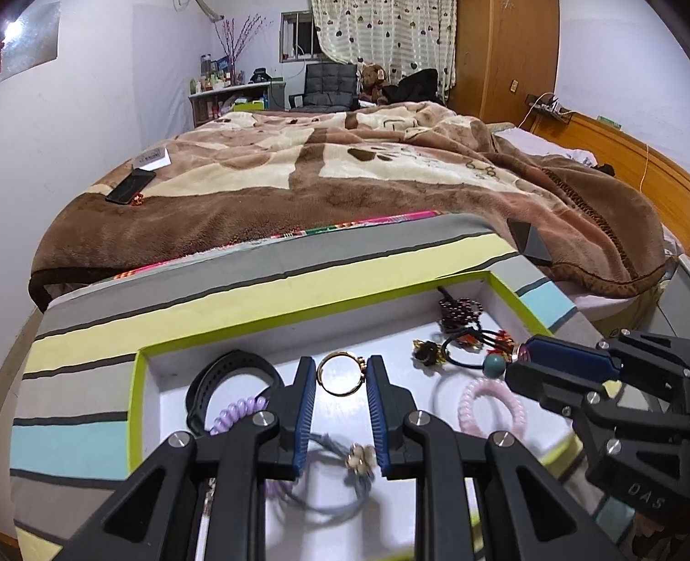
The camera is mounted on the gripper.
How far is it from the surface at (562, 156) over to the surface at (348, 414)? (Unit: cm) A rough figure will do.
Answer:
roughly 113 centimeters
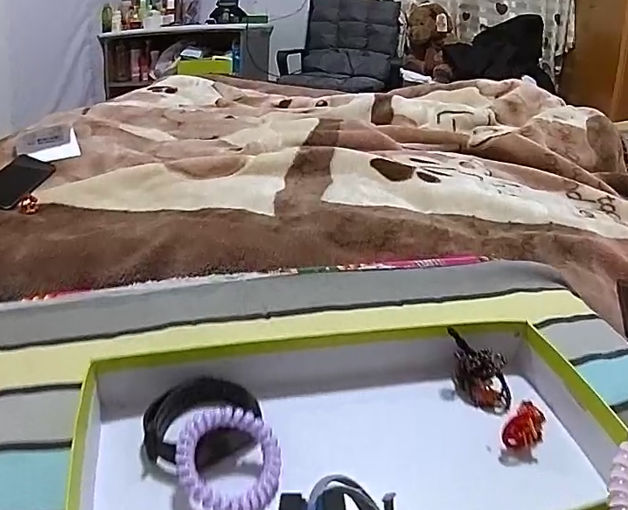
How far is it from the surface at (430, 53) over to the surface at (41, 499)? (Unit: cm) A rough figure will do.
Answer:
roughly 248 centimeters
